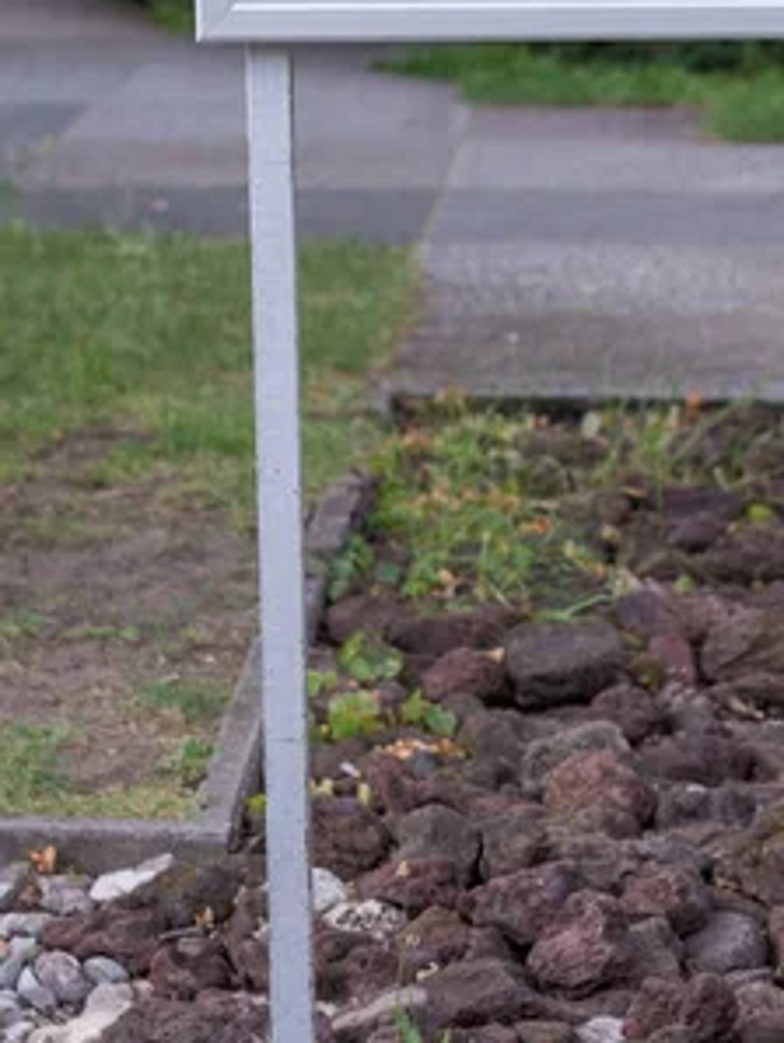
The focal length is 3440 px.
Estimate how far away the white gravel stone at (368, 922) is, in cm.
440.2
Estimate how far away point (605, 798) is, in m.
4.754
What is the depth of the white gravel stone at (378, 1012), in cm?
396.1
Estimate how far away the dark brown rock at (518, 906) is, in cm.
427.0
